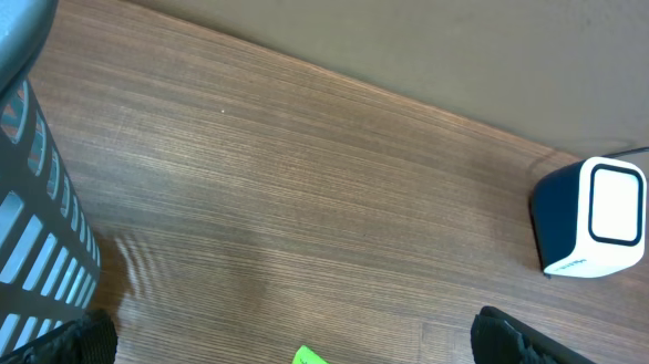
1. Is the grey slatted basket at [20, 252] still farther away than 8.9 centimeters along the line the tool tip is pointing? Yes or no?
no
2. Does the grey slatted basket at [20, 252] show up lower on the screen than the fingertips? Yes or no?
no
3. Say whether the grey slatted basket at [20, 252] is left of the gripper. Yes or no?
yes
